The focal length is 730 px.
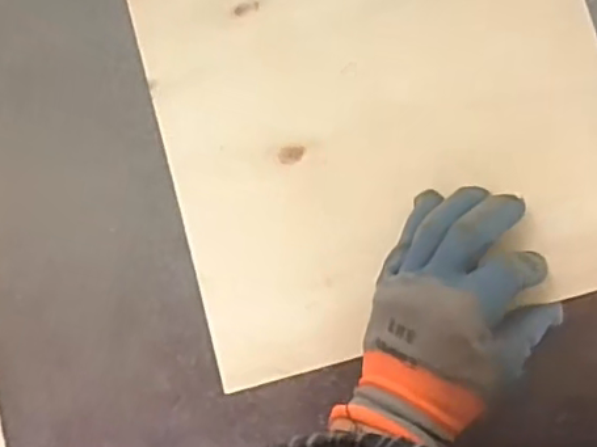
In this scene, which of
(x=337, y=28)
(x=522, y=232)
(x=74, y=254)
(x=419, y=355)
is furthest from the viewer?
(x=74, y=254)

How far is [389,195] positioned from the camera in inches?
20.08

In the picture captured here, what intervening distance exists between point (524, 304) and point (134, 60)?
0.34m

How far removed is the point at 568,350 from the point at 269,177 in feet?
0.81

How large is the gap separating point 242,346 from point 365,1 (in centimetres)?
26.1

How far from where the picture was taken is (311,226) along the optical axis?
1.703 feet

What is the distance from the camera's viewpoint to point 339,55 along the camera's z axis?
52.3 cm

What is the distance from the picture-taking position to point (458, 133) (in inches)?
19.65

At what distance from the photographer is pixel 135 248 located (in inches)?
22.54

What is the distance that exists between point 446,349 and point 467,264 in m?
0.05

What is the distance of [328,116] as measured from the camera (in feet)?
1.72

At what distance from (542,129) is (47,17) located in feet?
1.26

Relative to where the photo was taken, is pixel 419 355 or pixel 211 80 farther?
pixel 211 80

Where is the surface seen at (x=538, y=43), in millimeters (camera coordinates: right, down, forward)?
(166, -125, 482)

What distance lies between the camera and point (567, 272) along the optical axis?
46.3 cm

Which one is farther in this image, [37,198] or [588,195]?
[37,198]

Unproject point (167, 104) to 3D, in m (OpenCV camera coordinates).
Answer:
(-0.094, -0.089, 0.559)

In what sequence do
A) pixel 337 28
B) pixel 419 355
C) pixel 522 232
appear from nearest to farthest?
pixel 419 355
pixel 522 232
pixel 337 28

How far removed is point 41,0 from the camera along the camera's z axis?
0.59m

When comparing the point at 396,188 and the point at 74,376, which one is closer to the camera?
the point at 396,188

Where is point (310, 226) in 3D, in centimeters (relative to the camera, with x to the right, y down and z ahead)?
(1.0, 0.1, 52.0)

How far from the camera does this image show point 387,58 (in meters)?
0.51

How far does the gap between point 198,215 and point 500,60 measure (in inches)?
9.49
